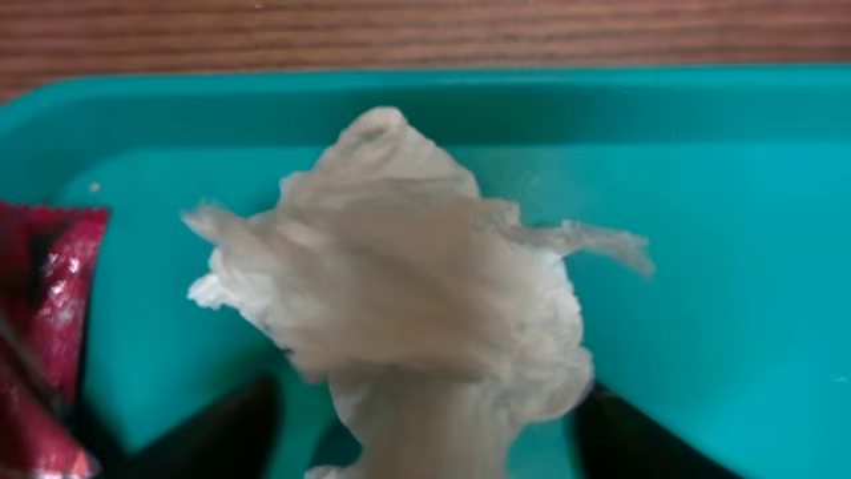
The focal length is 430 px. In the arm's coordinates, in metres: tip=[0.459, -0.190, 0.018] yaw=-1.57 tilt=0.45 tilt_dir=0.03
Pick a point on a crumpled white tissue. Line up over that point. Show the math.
Crumpled white tissue: at (398, 300)
Where the gripper would land: (422, 393)
Error right in the picture ≈ -0.005 m
Error up in the picture ≈ 0.022 m
Picture right, in the arm's axes = (cos(yaw), sin(yaw)) = (cos(-1.57), sin(-1.57)) = (0.001, -1.000)
Picture up, in the arm's axes = (-sin(yaw), cos(yaw)) = (1.000, 0.001)
Move = error right · picture right + error up · picture up = -0.005 · (0.001, -1.000) + 0.022 · (1.000, 0.001) = (0.022, 0.005) m
Goal = tip + move = (0.459, -0.190) + (0.022, 0.005) = (0.481, -0.185) m
Length of the move = √(0.022² + 0.005²) = 0.023 m
Lined up before moving (within 0.02 m)? 0.023 ≥ 0.02, so no
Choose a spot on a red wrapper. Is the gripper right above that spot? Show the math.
Red wrapper: at (48, 331)
Where the gripper would land: (422, 393)
Error right in the picture ≈ -0.092 m
Error up in the picture ≈ 0.011 m
Picture right, in the arm's axes = (cos(yaw), sin(yaw)) = (cos(-1.57), sin(-1.57)) = (0.001, -1.000)
Picture up, in the arm's axes = (-sin(yaw), cos(yaw)) = (1.000, 0.001)
Move = error right · picture right + error up · picture up = -0.092 · (0.001, -1.000) + 0.011 · (1.000, 0.001) = (0.011, 0.092) m
Goal = tip + move = (0.459, -0.190) + (0.011, 0.092) = (0.470, -0.098) m
Length of the move = √(0.011² + 0.092²) = 0.093 m
Lined up (within 0.02 m)? 0.093 ≥ 0.02, so no
